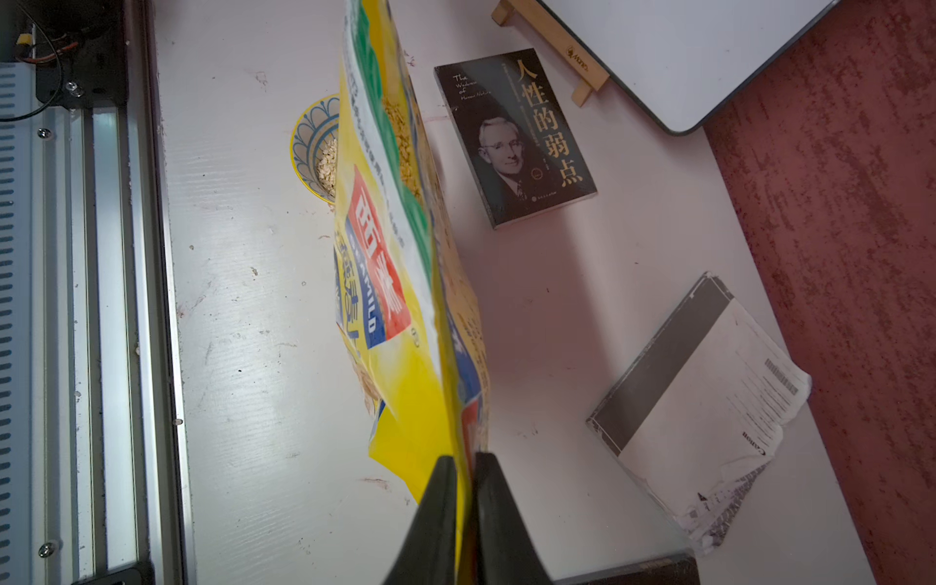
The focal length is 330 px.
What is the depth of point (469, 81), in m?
0.421
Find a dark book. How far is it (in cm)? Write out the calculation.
Location: (518, 143)
Endpoints: (488, 57), (545, 210)
Span in pixels = sqrt((545 - 488)^2 + (210 - 57)^2) = 163 px
Actual span ≈ 20.7 cm
Depth = focal length * actual span / span in pixels = 330 * 20.7 / 163 = 41.9 cm
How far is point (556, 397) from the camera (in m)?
0.370
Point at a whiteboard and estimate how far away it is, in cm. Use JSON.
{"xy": [680, 51], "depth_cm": 37.1}
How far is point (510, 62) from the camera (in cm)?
43.8
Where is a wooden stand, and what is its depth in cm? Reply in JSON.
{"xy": [593, 74], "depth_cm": 40.8}
